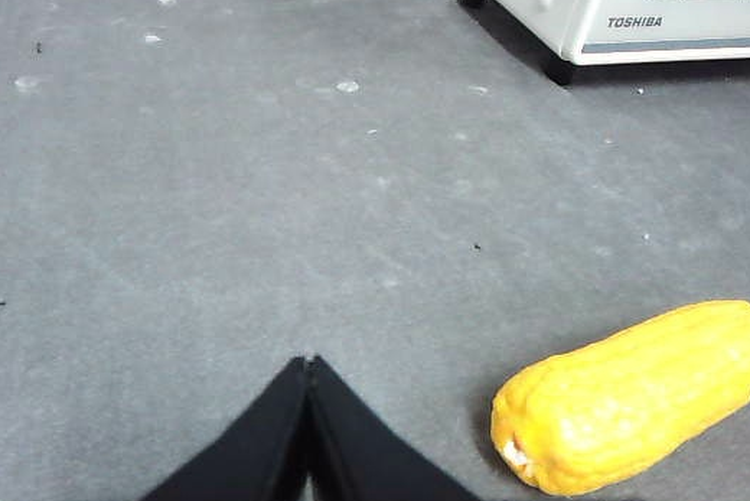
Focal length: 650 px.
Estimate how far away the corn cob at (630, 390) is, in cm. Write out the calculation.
Actual size ≈ 4.3 cm
Opposite edges: (610, 337), (657, 460)
Size in pixels = sqrt((657 - 610)^2 + (460 - 337)^2) = 132 px
Distance from the camera = focal length * actual size / size in pixels = 650 * 4.3 / 132 = 21.2 cm
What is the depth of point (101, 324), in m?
0.270
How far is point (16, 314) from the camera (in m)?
0.271
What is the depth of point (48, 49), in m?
0.451
